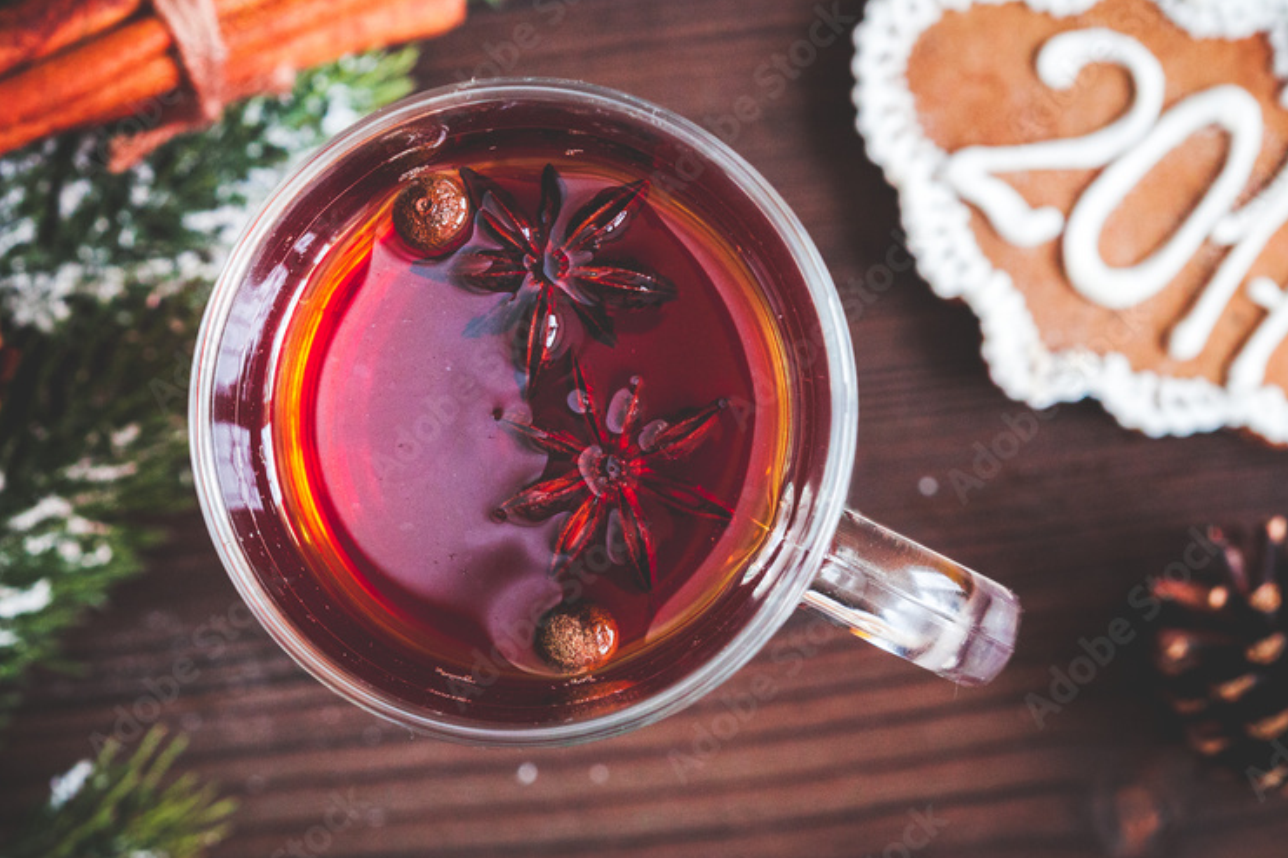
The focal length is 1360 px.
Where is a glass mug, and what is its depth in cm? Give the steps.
Location: (336, 378)
Edges: (204, 322), (1019, 608)
Size in the image = sqrt((1019 - 204)^2 + (608 - 322)^2) = 864 px
Real size ≈ 10.8 cm
Depth = focal length * real size / size in the image = 1360 * 10.8 / 864 = 17.0 cm
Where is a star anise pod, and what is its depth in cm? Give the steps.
Location: (613, 475)
Edges: (500, 519), (726, 406)
Size in the image = sqrt((726 - 500)^2 + (519 - 406)^2) = 253 px
Real size ≈ 3.2 cm
Depth = focal length * real size / size in the image = 1360 * 3.2 / 253 = 17.2 cm
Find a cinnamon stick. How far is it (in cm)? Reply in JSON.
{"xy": [248, 61], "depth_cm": 19.8}
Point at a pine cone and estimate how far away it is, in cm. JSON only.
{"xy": [1274, 660], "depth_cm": 20.4}
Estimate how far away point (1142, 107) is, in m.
0.214
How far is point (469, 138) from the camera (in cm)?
17.4
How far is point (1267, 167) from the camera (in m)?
0.217
